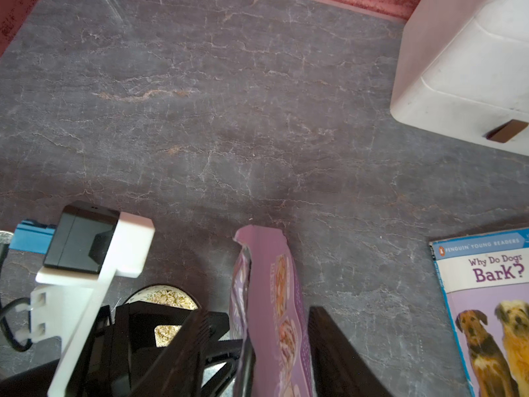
the blue dog book @ (508, 309) left/right of gripper - right
hand-cam up/down offset from the gripper's centerline to the white three-drawer box @ (490, 68) - 9.4 centimeters up
gripper lateral delta to the white three-drawer box @ (490, 68) - 25.4 centimeters right
remaining stroke from fingertips to the blue dog book @ (508, 309) - 13.6 centimeters
